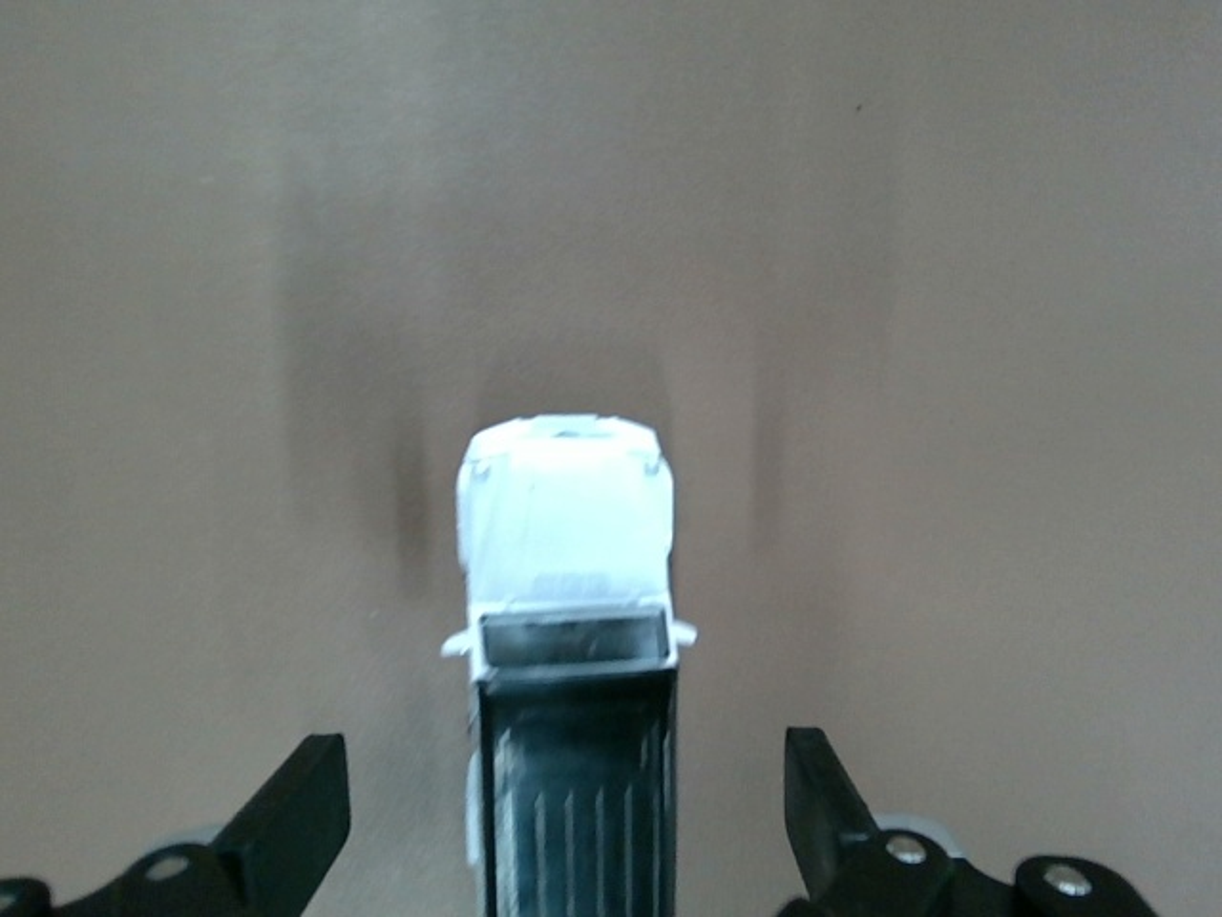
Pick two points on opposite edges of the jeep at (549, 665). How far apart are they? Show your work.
True size ≈ 4.5 cm
Edge pixels: (470, 665), (676, 665)
Size in the image = 676 − 470 = 206 px
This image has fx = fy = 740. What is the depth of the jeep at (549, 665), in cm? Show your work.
Depth = focal length × true size / size in the image = 740 × 4.5 / 206 = 16.2 cm
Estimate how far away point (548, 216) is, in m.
0.19
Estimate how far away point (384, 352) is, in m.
0.19
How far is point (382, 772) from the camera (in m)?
0.20
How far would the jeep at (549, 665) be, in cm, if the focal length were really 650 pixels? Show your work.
Depth = focal length × true size / size in the image = 650 × 4.5 / 206 = 14.2 cm
